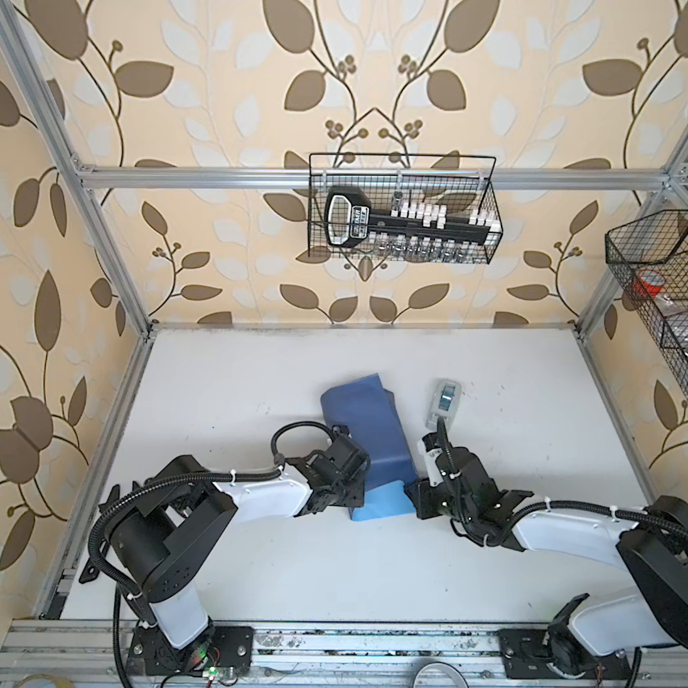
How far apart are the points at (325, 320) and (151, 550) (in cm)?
86.5
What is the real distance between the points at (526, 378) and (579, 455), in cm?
21.9
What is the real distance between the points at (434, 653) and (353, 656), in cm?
13.4
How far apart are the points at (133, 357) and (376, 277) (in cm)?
67.6
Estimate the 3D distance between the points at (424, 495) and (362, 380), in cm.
30.2
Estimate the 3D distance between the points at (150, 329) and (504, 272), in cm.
93.1
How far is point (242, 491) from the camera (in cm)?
53.2
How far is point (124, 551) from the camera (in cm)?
47.9
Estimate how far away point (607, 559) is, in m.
0.519
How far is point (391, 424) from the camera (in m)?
0.956
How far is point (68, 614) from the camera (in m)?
0.805
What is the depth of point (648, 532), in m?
0.492
